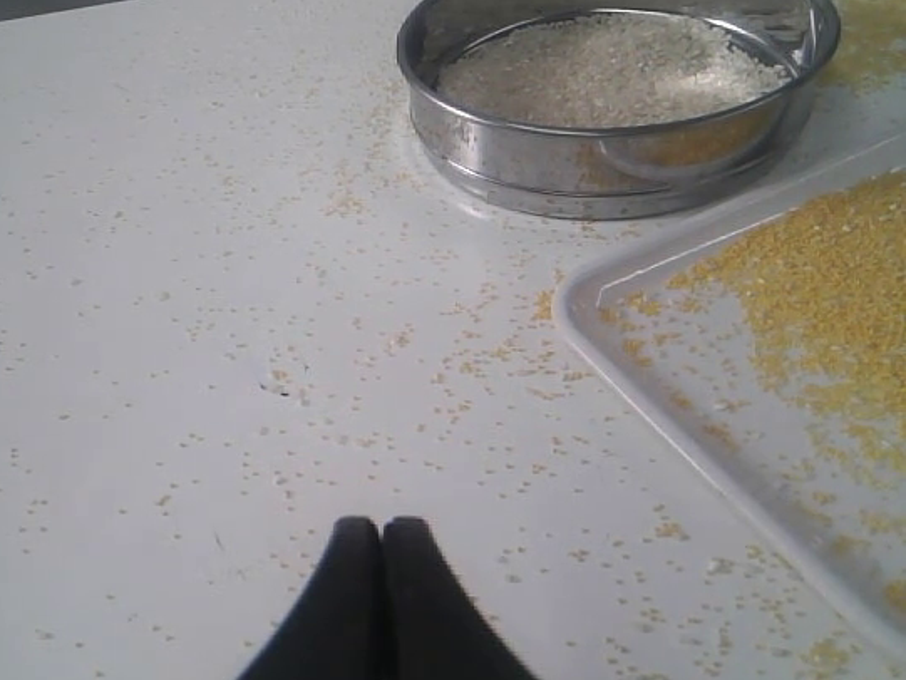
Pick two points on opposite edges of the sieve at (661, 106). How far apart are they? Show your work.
Real span ≈ 17.8 cm
Edge pixels: (411, 106), (811, 106)
Span in the image = 811 − 411 = 400 px
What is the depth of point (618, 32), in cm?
47.1
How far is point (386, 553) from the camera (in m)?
0.103
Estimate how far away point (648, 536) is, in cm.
26.0
